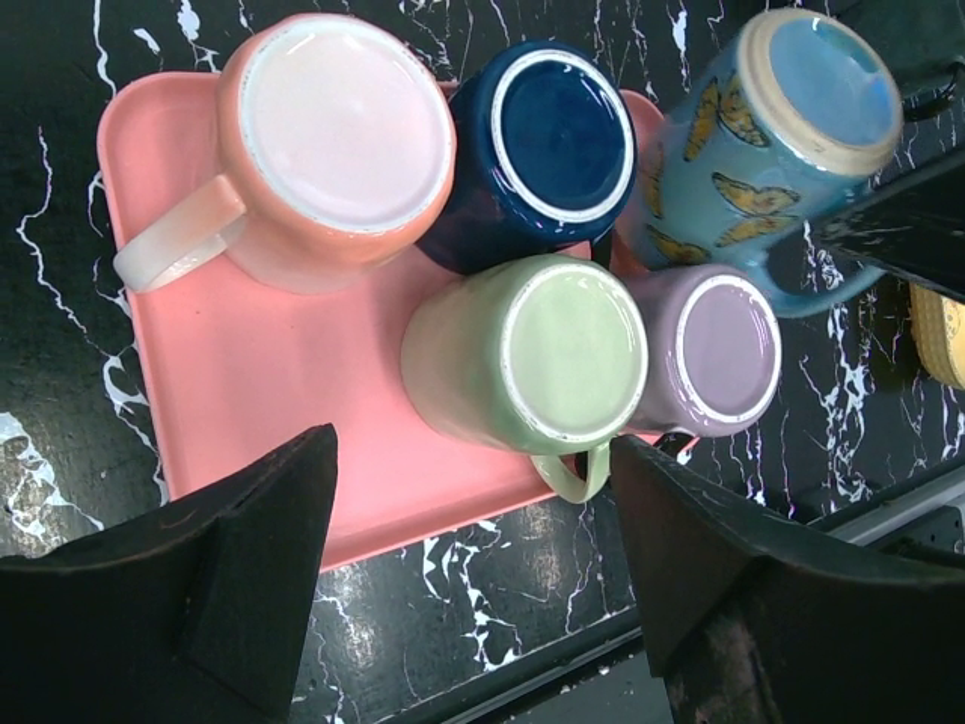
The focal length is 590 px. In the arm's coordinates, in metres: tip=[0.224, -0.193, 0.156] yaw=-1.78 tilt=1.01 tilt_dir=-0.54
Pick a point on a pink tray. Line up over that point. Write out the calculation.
Pink tray: pixel (249, 362)
Going straight down, the gripper lands at: (339, 423)
Offset right in the picture ≈ -0.042 m
Offset up in the picture ≈ 0.027 m
Picture right, in the arm's axes = (cos(yaw), sin(yaw)) = (cos(-1.78), sin(-1.78)) = (-0.208, -0.978)
Picture up, in the arm's axes = (-sin(yaw), cos(yaw)) = (0.978, -0.208)
Move = offset right × picture right + offset up × picture up = -0.042 × (-0.208, -0.978) + 0.027 × (0.978, -0.208) = (0.035, 0.035) m
Target = tip + move = (0.224, -0.193) + (0.035, 0.035) = (0.259, -0.158) m
Length of the move = √(0.035² + 0.035²) = 0.049 m
Lined up before moving (within 0.02 m)? 0.049 ≥ 0.02, so no
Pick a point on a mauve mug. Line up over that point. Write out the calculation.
Mauve mug: pixel (709, 320)
Going straight down, the gripper lands at: (339, 423)
Offset right in the picture ≈ 0.147 m
Offset up in the picture ≈ 0.049 m
Picture right, in the arm's axes = (cos(yaw), sin(yaw)) = (cos(-1.78), sin(-1.78)) = (-0.208, -0.978)
Picture up, in the arm's axes = (-sin(yaw), cos(yaw)) = (0.978, -0.208)
Move = offset right × picture right + offset up × picture up = 0.147 × (-0.208, -0.978) + 0.049 × (0.978, -0.208) = (0.017, -0.154) m
Target = tip + move = (0.224, -0.193) + (0.017, -0.154) = (0.241, -0.347) m
Length of the move = √(0.017² + (-0.154)²) = 0.155 m
Lined up before moving (within 0.02 m)? 0.155 ≥ 0.02, so no
